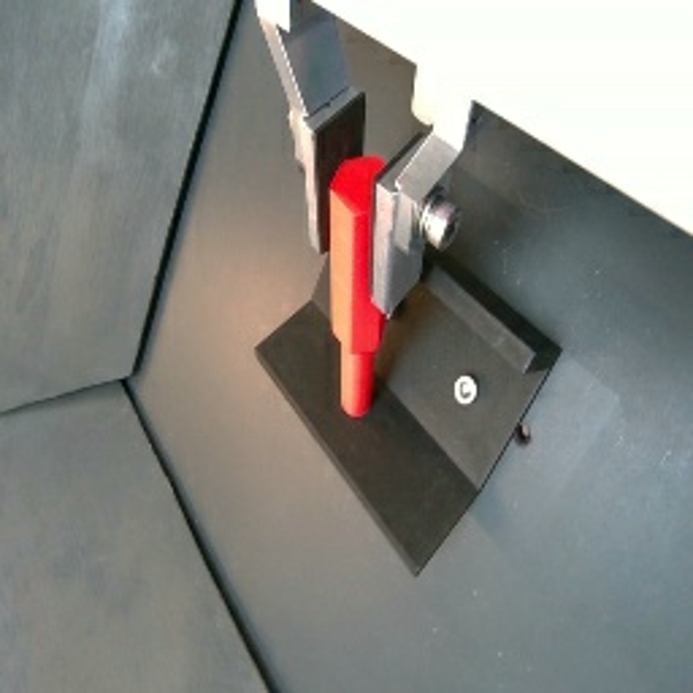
How do the spot at pixel column 680, row 423 and the spot at pixel column 448, row 55 compare, which is closer to the camera? Answer: spot at pixel column 448, row 55
the camera and the spot at pixel column 391, row 521 more than 8.9 cm apart? (yes/no) Answer: yes
Estimate the extra distance from the camera to the spot at pixel column 90, row 190 compared with the spot at pixel column 621, row 247. Answer in centimeters. Leave out the unit. Answer: 16.1
The spot at pixel column 656, row 442 and the spot at pixel column 112, row 575: which of them is farther from the lens? Answer: spot at pixel column 112, row 575
Next, the distance between the spot at pixel column 656, row 442 and the spot at pixel column 680, row 423. Answer in centimeters. Leave out the unit. Answer: 0.9
Tell me the distance between the spot at pixel column 90, row 190 and the spot at pixel column 391, row 521. Answer in centimeters. Leave out the unit. Answer: 29.4
